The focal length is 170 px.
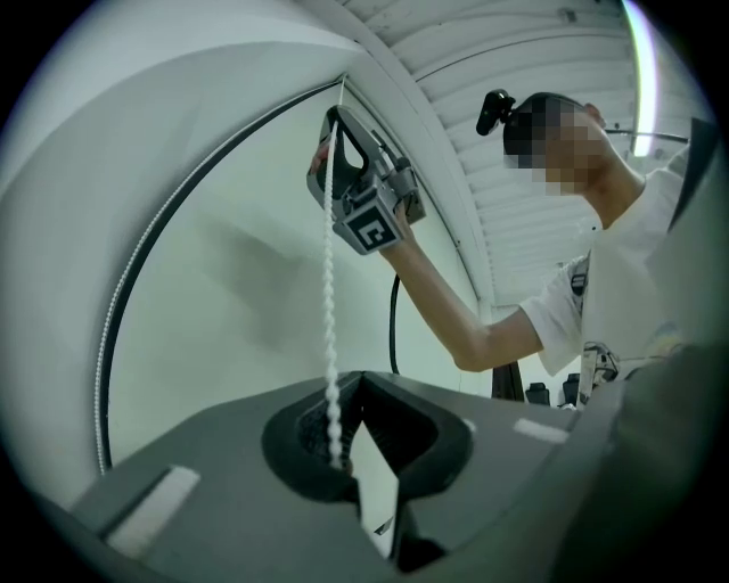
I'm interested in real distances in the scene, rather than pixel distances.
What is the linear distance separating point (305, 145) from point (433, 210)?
1.123m

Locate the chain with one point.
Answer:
(329, 273)

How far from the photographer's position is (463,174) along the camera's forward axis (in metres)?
1.158

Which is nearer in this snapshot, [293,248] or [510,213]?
[293,248]

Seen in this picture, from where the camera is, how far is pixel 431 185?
108.9 centimetres

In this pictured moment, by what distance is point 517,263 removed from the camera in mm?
2025

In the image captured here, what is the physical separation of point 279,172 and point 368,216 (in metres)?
0.271

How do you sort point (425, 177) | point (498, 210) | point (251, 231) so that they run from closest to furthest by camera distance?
1. point (251, 231)
2. point (425, 177)
3. point (498, 210)

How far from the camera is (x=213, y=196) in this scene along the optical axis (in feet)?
0.669

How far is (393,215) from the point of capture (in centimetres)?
18.1

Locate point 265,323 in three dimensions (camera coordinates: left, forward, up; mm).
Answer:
(155, 253, -54)

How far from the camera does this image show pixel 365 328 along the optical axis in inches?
16.71

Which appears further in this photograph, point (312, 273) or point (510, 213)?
point (510, 213)

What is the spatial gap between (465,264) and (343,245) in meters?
1.977

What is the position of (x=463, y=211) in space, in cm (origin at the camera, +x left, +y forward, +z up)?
(-87.3, 129.0, 68.7)

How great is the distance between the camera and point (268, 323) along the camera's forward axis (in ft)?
0.840

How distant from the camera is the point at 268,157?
0.920ft

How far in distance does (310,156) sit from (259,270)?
1.092 feet
